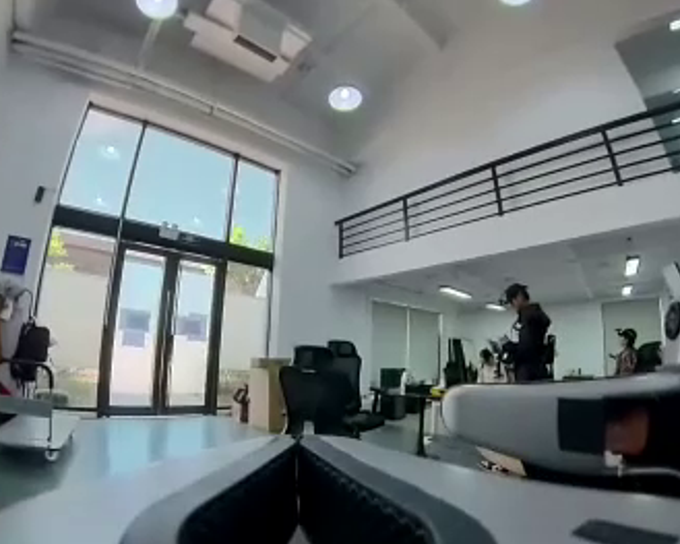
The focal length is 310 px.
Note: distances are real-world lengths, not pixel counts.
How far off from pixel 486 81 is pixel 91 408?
768.1 centimetres

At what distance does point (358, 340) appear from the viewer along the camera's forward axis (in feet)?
21.141

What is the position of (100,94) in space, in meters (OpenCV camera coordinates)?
(-3.529, -2.761, 3.485)

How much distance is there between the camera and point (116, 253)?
12.232ft

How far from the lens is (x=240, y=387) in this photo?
15.648 feet

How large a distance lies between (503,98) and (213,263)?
530.4 cm

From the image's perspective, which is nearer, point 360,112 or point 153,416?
point 153,416

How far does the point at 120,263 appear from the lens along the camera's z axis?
12.358 feet

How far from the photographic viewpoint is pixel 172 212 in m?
4.429

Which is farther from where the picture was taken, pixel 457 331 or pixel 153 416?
pixel 457 331

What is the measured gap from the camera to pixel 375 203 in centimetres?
589.5

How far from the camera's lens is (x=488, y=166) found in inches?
168.72

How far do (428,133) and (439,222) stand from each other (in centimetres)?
166.3

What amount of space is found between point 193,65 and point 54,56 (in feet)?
7.293

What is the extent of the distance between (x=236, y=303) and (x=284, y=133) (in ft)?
10.491

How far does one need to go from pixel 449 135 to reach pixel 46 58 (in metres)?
6.339

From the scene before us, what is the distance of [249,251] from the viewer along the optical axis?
17.362ft

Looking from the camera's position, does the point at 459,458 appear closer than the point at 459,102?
Yes

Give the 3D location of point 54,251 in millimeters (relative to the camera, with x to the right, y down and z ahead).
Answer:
(-3770, -308, 3113)

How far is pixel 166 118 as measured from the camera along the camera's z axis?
4280mm

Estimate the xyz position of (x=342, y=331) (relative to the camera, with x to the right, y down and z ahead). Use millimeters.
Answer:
(53, 1206, 6153)
